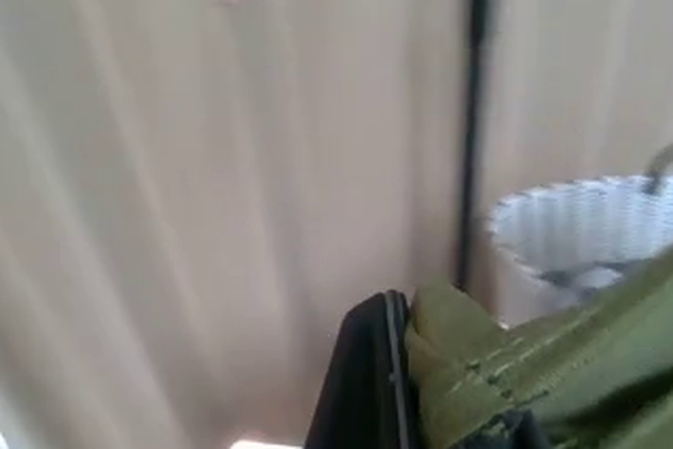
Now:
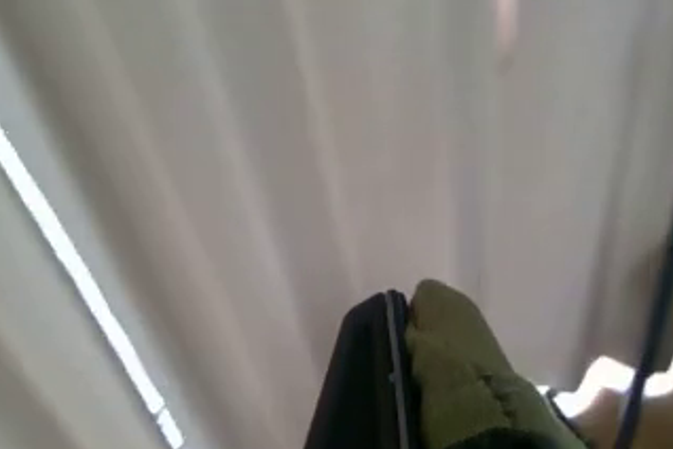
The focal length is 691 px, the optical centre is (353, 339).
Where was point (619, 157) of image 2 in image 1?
[413, 152]
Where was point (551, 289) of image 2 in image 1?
[373, 281]
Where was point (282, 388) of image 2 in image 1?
[122, 400]
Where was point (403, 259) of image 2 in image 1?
[226, 259]
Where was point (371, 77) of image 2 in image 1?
[171, 81]
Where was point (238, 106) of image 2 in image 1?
[39, 110]
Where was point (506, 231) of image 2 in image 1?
[323, 228]
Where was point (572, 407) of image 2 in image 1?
hidden
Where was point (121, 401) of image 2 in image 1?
out of view
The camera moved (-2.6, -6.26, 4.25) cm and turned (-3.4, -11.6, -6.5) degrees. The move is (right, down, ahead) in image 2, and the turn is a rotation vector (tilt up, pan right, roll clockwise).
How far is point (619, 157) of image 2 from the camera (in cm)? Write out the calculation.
Same point in image 1: (413, 152)
Lens distortion: small
Corrected for the turn = (413, 152) rotated by (3.4, 11.6, 6.5) degrees = (586, 115)
Parallax in y = 115 - 157 = -42 px
Pixels from centre = 115 - 339 = -224 px
Depth = (focal length * move down - pixels from centre * move ahead) / parallax = (691 * (-6.26) - (-224) * 4.25) / (-42) = (-4325.66 - (-952)) / (-42) = -3373.66 / (-42) = 80.3 cm
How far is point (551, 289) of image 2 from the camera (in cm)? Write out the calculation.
Same point in image 1: (373, 281)
Lens distortion: small
Corrected for the turn = (373, 281) rotated by (3.4, 11.6, 6.5) degrees = (525, 248)
Parallax in y = 248 - 289 = -41 px
Pixels from centre = 248 - 339 = -91 px
Depth = (focal length * move down - pixels from centre * move ahead) / parallax = (691 * (-6.26) - (-91) * 4.25) / (-41) = (-4325.66 - (-386.75)) / (-41) = -3938.91 / (-41) = 96.1 cm
